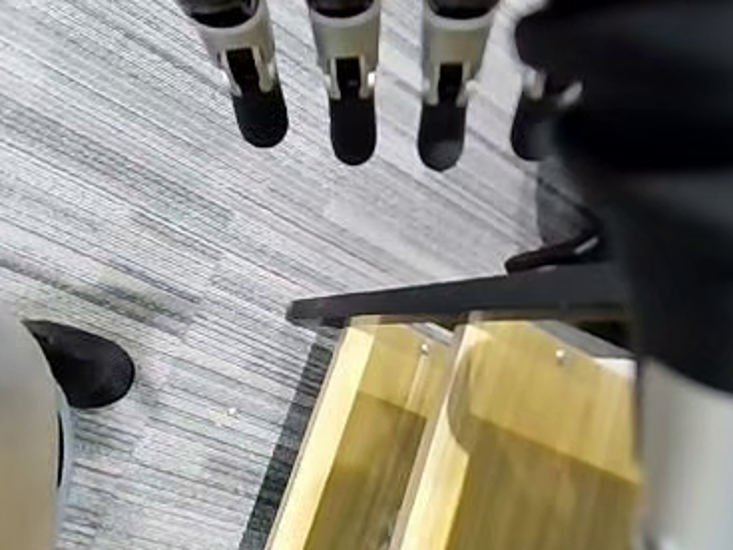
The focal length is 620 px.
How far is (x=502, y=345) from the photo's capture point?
16.71 inches

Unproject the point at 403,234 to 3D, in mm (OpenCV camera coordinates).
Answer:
(44, -47, 722)

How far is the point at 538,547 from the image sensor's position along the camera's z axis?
0.423 m

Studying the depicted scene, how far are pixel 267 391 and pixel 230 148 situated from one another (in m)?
0.247

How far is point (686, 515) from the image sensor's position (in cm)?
6.4

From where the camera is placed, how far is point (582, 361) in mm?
450

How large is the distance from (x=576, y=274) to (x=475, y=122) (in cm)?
50.8

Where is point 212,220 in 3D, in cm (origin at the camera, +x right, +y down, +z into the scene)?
(-14.8, -5.4, 62.8)

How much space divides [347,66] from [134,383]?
1.641 feet

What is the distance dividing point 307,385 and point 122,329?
0.603 feet

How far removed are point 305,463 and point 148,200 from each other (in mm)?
282

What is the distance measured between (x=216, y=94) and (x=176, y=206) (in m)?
0.120

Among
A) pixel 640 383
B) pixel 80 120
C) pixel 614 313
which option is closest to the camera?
pixel 640 383

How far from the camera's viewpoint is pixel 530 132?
0.145 m

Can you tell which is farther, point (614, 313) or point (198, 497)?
point (198, 497)

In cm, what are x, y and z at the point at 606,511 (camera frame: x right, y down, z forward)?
(17.8, 17.6, 44.7)

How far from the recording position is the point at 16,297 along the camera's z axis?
1.839 ft

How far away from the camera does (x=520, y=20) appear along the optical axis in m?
0.063

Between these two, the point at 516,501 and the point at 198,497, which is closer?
the point at 516,501

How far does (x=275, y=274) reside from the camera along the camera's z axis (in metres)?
0.653

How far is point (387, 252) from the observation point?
711 mm

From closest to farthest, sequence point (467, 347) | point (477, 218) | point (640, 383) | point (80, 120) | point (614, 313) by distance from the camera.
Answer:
point (640, 383), point (614, 313), point (467, 347), point (80, 120), point (477, 218)

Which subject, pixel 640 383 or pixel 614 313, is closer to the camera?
pixel 640 383
